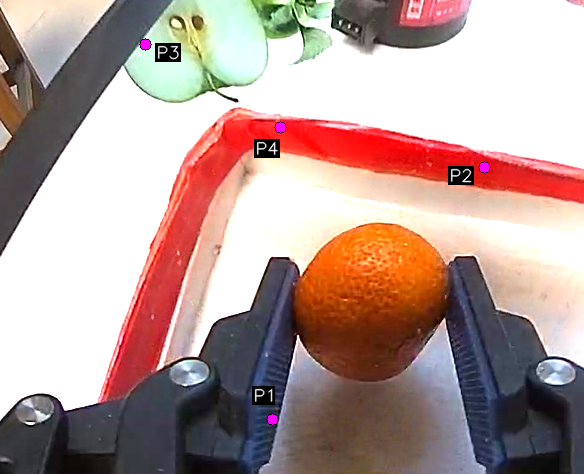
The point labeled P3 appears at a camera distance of 16.6 cm.
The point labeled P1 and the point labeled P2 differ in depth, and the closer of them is the point labeled P1.
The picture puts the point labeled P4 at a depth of 14.4 cm.
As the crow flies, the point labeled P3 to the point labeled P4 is 6.2 cm.
